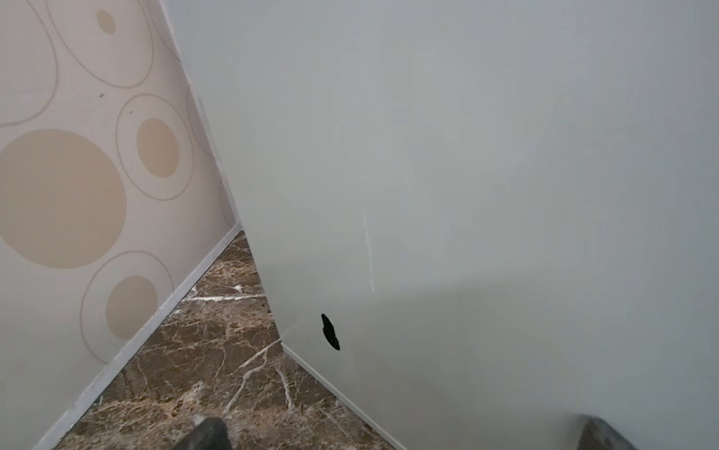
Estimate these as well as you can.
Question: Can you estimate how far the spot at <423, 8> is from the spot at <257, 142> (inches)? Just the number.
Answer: 4.0

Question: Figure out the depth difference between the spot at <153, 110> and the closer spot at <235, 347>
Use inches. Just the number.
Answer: 4.6

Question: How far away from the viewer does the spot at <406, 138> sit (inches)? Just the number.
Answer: 3.7

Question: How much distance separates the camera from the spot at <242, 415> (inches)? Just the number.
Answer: 9.5

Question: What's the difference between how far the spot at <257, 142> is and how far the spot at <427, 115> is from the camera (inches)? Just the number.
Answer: 2.9

